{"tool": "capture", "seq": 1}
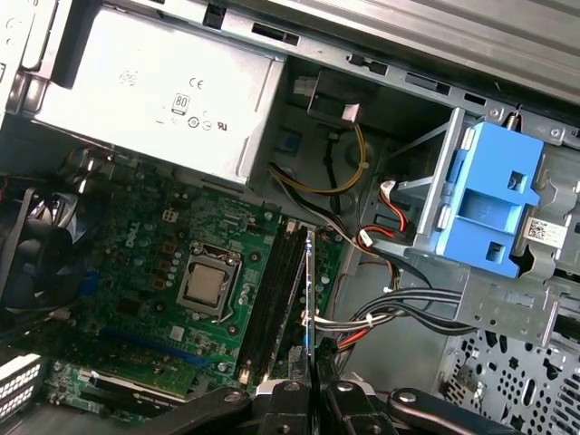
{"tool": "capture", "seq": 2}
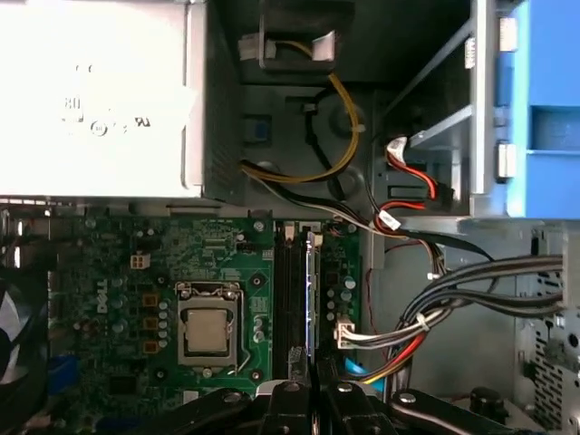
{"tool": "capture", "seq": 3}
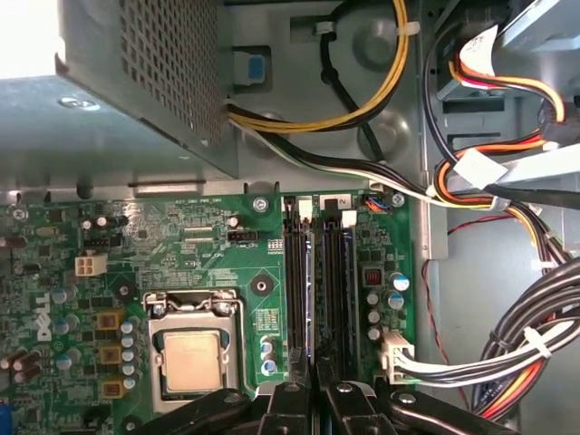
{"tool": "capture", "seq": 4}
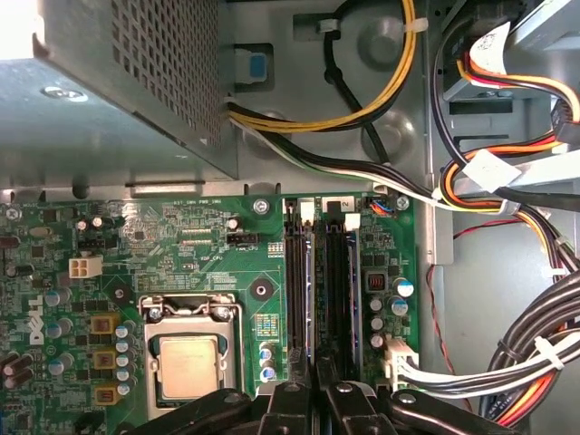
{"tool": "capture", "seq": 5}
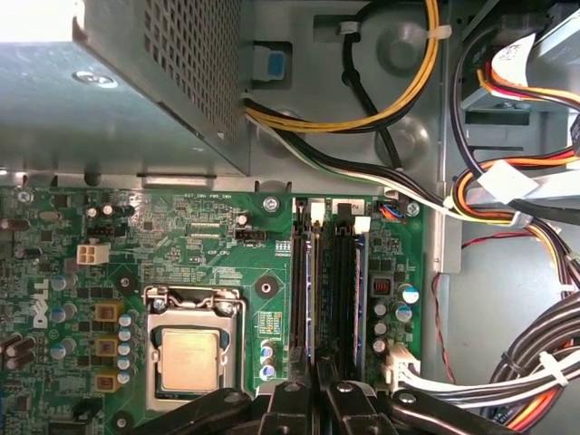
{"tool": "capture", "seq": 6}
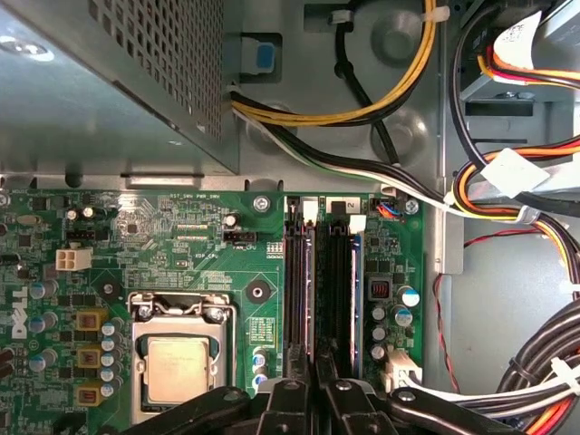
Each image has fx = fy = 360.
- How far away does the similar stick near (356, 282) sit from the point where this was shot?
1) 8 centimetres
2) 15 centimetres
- 2
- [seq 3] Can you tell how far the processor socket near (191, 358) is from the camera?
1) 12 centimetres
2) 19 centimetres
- 2
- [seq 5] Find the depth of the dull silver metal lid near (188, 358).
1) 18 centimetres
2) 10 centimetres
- 1
